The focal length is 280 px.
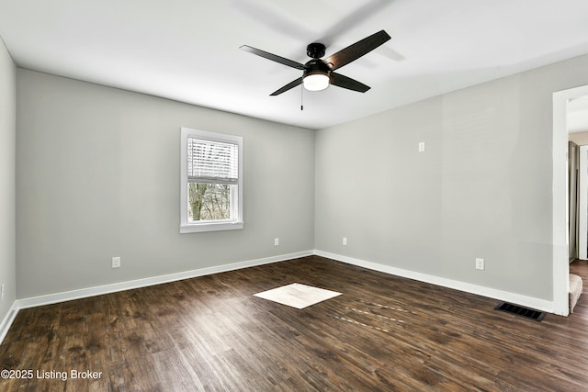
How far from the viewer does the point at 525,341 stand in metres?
2.32

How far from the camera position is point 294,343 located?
227 centimetres

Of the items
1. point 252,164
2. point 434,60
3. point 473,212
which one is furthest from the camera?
point 252,164

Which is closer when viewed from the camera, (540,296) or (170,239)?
(540,296)

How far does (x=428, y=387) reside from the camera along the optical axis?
175cm

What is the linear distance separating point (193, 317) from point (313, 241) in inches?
128

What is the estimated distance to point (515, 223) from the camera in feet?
10.3

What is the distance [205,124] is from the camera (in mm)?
4262

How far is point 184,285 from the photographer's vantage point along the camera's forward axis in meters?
3.74

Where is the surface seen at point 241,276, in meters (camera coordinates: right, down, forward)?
(-0.78, 1.19, 4.17)

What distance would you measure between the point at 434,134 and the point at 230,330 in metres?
3.48

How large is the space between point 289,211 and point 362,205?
4.43ft

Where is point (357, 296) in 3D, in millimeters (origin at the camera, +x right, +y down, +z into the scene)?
(758, 1189, 3363)

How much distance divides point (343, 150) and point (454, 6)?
319 cm

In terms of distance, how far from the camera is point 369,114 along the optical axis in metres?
4.62

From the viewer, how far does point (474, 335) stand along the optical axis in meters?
2.41

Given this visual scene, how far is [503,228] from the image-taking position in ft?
10.6

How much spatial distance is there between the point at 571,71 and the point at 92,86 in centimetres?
517

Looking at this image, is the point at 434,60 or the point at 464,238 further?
the point at 464,238

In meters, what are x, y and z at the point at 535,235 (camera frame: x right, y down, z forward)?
(2.56, 0.42, 3.00)

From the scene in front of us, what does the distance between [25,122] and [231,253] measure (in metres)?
2.94

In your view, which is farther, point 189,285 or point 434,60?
point 189,285

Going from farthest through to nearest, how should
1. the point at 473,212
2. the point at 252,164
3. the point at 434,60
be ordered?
the point at 252,164 > the point at 473,212 > the point at 434,60
